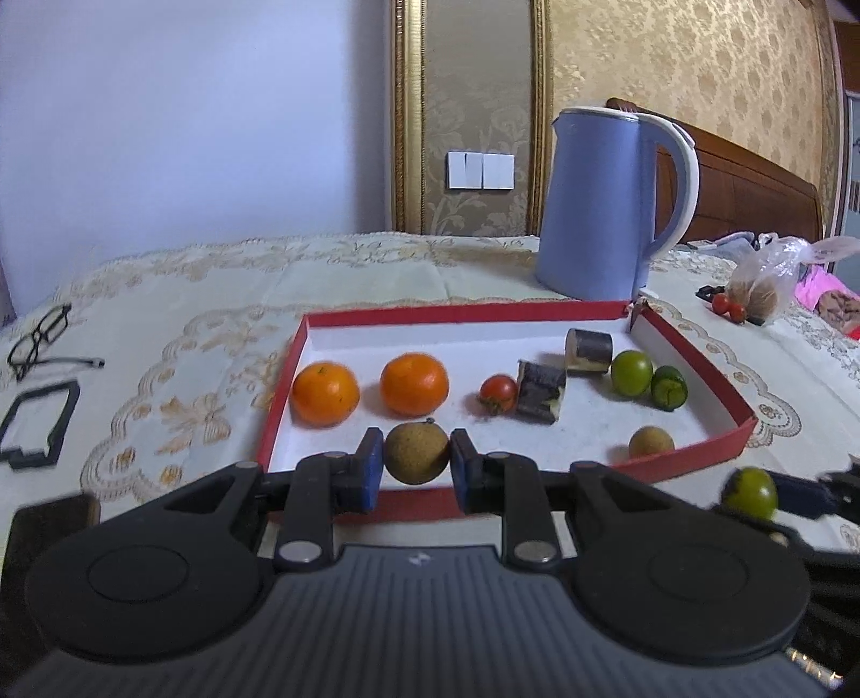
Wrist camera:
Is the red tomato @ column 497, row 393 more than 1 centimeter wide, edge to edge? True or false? true
